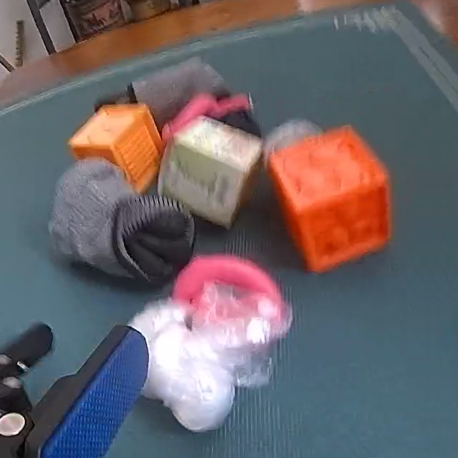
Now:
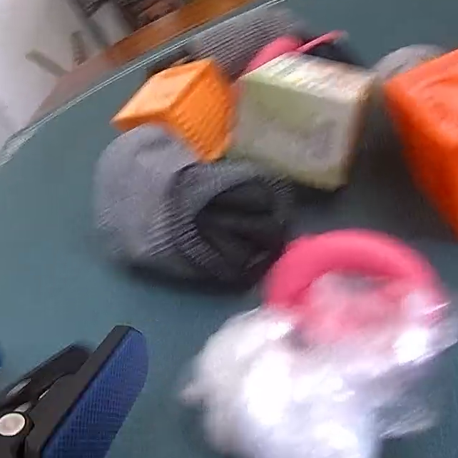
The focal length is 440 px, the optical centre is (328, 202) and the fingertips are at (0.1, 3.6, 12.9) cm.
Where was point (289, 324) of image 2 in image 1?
[184, 310]
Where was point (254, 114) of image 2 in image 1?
[175, 164]
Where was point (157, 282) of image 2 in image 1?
[93, 277]
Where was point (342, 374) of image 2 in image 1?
[215, 344]
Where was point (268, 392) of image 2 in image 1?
[169, 351]
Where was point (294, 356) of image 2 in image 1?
[187, 330]
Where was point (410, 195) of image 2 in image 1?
[282, 233]
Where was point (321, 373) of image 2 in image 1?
[202, 342]
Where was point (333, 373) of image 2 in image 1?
[210, 343]
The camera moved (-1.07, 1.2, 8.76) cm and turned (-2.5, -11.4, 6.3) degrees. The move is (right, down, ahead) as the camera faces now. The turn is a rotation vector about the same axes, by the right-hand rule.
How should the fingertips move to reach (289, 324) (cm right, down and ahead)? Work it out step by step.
Match in image 1: (184, 310)
Lens distortion: too large to triangulate
Depth ≈ 15.1 cm
Right of the camera = (x - centre x) * depth / focal length = (289 - 328) * 15.1 / 440 = -1.3 cm
Down from the camera = (y - centre y) * depth / focal length = (324 - 202) * 15.1 / 440 = 4.2 cm
From the fingertips = (right, down, depth) - fingertips = (-1.3, 4.2, 15.1) - (0.1, 3.6, 12.9) = (-1.4, 0.6, 2.2) cm
Would the fingertips close on that exact spot? no
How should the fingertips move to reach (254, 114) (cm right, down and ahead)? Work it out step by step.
Match in image 1: (175, 164)
Lens distortion: small
Without the rotation = (175, 164) rotated by (2.5, 11.4, -6.3) degrees = (263, 158)
Shift in y = 158 - 114 = 44 px
Pixels from centre = 158 - 202 = -44 px
Depth = (focal length * move down - pixels from centre * move ahead) / shift = (440 * 1.2 - (-44) * 8.76) / 44 = (528 - (-385.44)) / 44 = 913.44 / 44 = 20.8 cm
Right of the camera ≈ -3.6 cm
Down from the camera ≈ -4.3 cm
From the fingertips = (right, down, depth) - fingertips = (-3.6, -4.3, 20.8) - (0.1, 3.6, 12.9) = (-3.7, -7.9, 7.9) cm
Would the fingertips close on that exact spot? no
